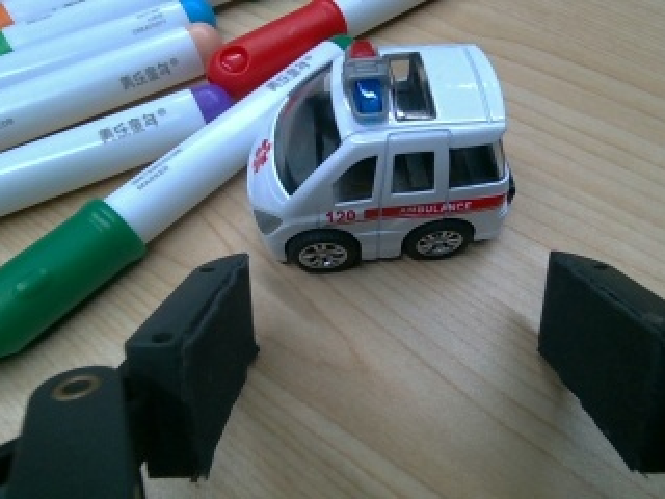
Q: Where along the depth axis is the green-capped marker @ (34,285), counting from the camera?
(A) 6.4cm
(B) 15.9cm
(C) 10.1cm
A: (C)
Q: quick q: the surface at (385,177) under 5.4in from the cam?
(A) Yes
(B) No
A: (A)
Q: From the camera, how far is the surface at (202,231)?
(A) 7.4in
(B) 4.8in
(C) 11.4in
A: (B)
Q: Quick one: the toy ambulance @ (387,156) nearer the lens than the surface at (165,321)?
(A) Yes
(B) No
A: (B)
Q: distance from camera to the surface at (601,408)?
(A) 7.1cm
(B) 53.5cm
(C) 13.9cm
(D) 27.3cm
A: (A)
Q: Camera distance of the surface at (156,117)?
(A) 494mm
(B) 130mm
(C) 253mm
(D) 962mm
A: (B)
